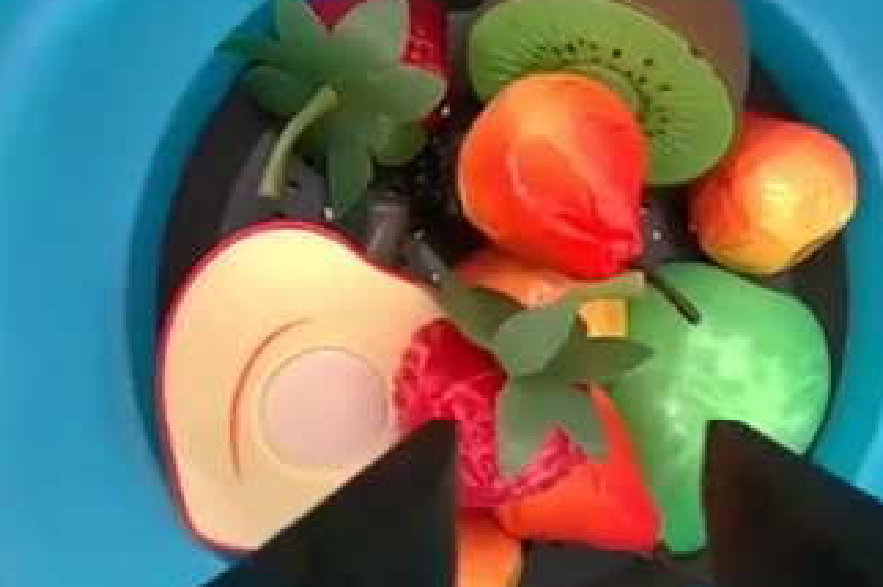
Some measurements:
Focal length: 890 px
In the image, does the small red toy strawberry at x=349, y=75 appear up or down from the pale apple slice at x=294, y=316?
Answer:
Up.
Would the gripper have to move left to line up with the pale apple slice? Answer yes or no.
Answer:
Yes.
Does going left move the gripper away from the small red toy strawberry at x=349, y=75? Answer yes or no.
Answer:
No.
